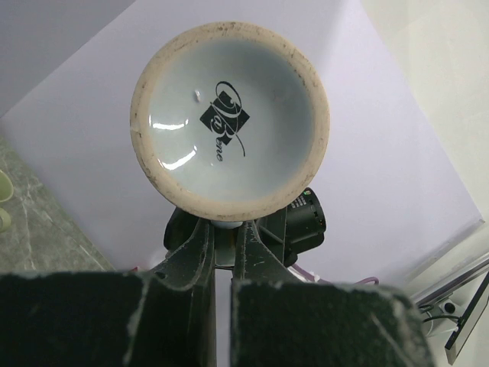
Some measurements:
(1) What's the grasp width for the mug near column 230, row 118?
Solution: 2.6 inches
